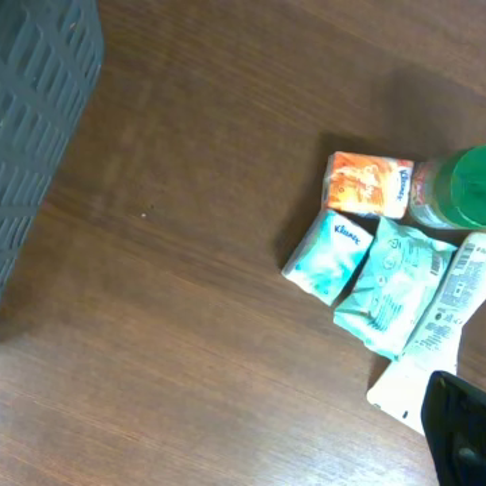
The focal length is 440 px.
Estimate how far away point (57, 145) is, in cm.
36.6
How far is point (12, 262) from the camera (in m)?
0.399
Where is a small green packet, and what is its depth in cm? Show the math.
Position in the image: (396, 285)
Edge pixels: (365, 342), (420, 231)
Size in the image = √((420 − 365)² + (342 − 231)²) = 124 px
Actual size ≈ 11.4 cm
Depth = focal length × actual size ÷ size in the image = 440 × 11.4 ÷ 124 = 40.5 cm
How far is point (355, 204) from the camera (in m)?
0.398
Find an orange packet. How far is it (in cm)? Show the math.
Position in the image: (366, 182)
Edge pixels: (324, 180), (409, 190)
Size in the image = √((409 − 324)² + (190 − 180)²) = 86 px
Actual size ≈ 7.6 cm
Depth = focal length × actual size ÷ size in the image = 440 × 7.6 ÷ 86 = 38.9 cm
